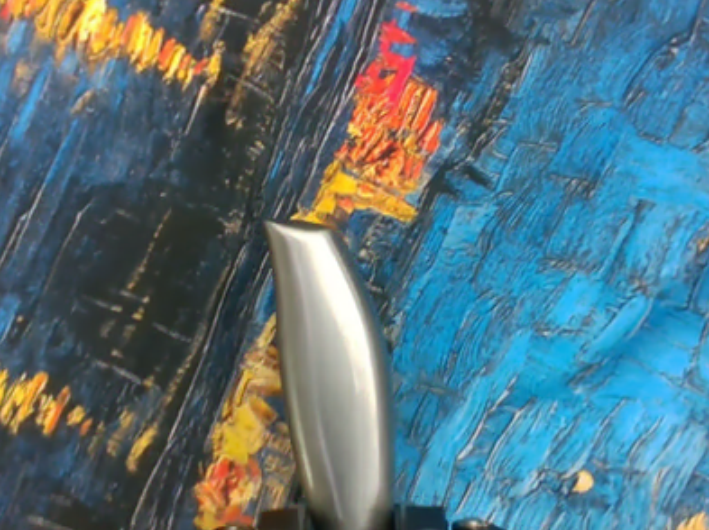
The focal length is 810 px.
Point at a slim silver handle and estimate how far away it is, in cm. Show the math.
Pixel: (332, 348)
Edges: (283, 388), (389, 377)
Size in pixels = √((389 − 283)² + (388 − 377)²) = 107 px
True size ≈ 2.2 cm
Distance = focal length × true size ÷ size in pixels = 810 × 2.2 ÷ 107 = 16.7 cm
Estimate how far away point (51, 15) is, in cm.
29.2
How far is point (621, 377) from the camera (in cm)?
29.7
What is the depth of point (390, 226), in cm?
29.5
